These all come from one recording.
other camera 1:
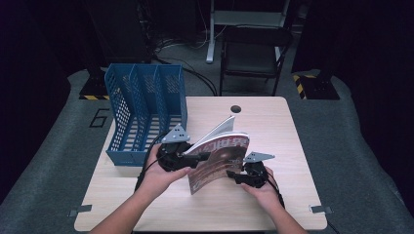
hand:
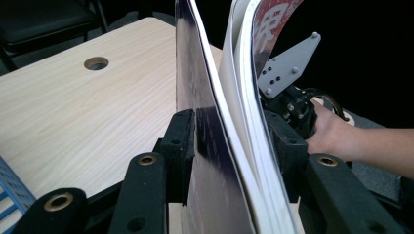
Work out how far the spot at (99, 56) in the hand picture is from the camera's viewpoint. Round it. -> The estimated depth of the spot at (99, 56) in the hand picture from the camera is 48 cm.
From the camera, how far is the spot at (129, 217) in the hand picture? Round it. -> The depth at the spot at (129, 217) in the hand picture is 5 cm.
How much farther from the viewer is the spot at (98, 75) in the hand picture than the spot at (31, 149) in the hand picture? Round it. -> Relative to the spot at (31, 149) in the hand picture, the spot at (98, 75) in the hand picture is further back by 12 cm.
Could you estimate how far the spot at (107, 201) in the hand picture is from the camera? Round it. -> From where the picture was taken, the spot at (107, 201) in the hand picture is about 7 cm away.
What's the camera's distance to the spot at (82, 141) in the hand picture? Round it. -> From where the picture was taken, the spot at (82, 141) in the hand picture is about 33 cm away.
